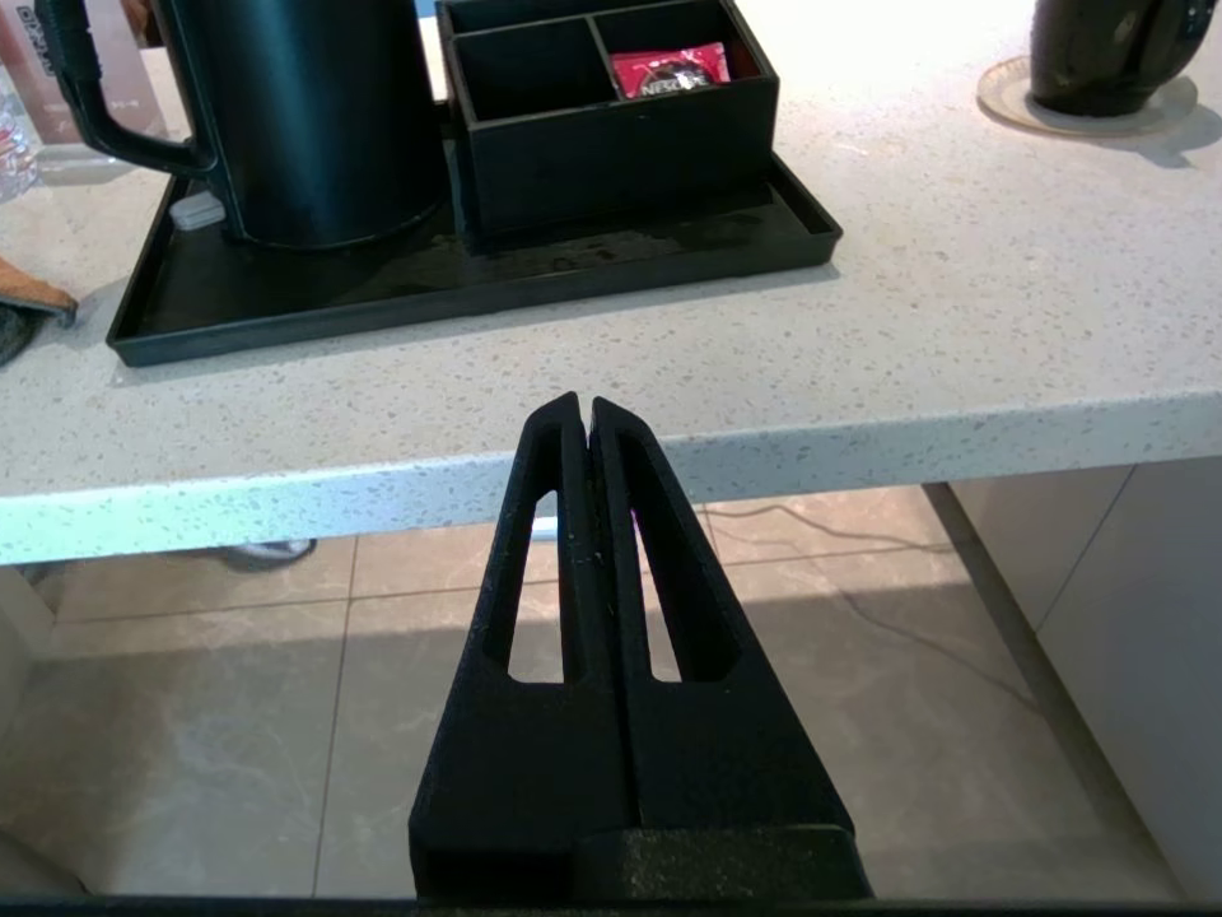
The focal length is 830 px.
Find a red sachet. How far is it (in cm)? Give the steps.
Position in the image: (680, 68)
Edges: (618, 76), (727, 64)
Apparent size = sqrt((727 - 618)^2 + (76 - 64)^2) = 110 px
Physical size ≈ 6.2 cm
Distance = focal length * physical size / apparent size = 830 * 6.2 / 110 = 46.8 cm
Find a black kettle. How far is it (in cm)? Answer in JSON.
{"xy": [312, 148], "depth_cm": 42.2}
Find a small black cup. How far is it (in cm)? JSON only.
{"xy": [1115, 46], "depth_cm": 46.2}
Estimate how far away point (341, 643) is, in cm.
132.1
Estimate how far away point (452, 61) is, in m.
0.453
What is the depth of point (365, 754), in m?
1.188
